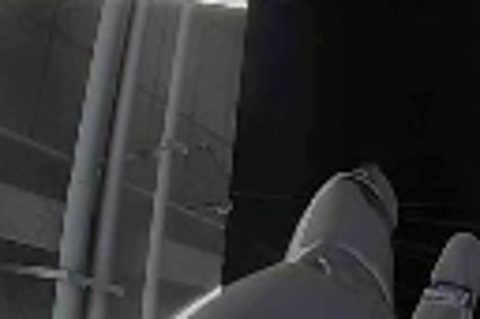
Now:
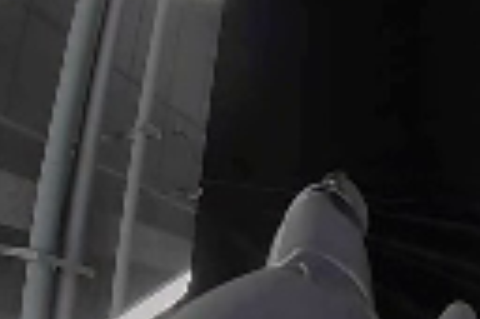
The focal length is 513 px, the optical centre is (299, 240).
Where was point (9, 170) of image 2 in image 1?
[36, 192]
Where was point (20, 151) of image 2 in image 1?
[47, 173]
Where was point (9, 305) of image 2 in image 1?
out of view
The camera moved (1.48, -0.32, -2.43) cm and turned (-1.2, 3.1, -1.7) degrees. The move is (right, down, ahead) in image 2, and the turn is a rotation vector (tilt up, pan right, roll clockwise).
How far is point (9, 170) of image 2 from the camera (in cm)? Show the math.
Same point in image 1: (36, 192)
Lens distortion: too large to triangulate
Estimated depth ~ 235.6 cm
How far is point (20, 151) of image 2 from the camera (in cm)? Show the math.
Same point in image 1: (47, 173)
Lens distortion: too large to triangulate
Estimated depth ~ 239.9 cm
